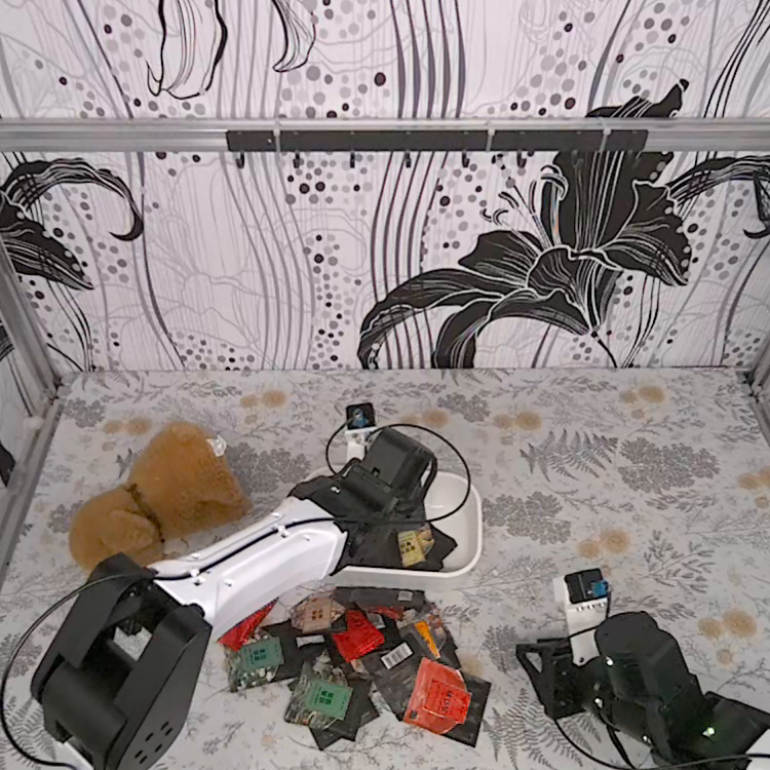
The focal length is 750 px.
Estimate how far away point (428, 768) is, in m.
0.845
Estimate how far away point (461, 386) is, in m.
1.233
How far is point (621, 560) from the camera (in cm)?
102.1
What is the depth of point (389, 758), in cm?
85.2
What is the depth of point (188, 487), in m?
0.972
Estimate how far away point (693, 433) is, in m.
1.164
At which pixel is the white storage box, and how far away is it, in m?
(453, 501), 1.077 m
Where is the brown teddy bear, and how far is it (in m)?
(183, 482), 0.969 m
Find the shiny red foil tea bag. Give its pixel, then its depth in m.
(244, 629), 0.931 m
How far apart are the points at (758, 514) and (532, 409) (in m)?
0.357
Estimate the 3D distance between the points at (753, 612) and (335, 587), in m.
0.540
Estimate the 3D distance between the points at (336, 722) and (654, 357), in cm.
79.5
